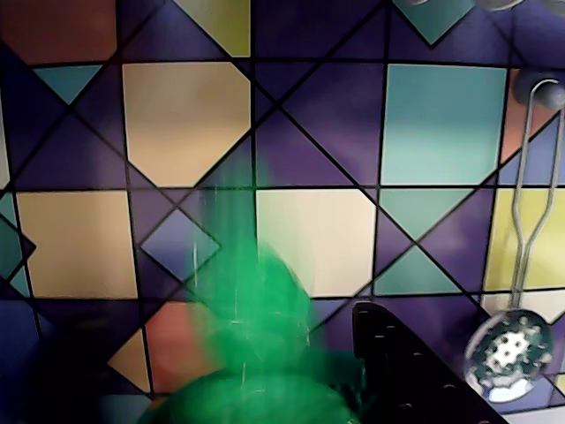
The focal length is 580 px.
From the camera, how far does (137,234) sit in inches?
7.57

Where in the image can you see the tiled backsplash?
[317, 132]

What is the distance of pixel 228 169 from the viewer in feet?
0.61

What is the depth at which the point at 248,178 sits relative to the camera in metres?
0.19

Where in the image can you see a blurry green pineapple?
(255, 309)

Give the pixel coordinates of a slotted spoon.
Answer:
(510, 354)
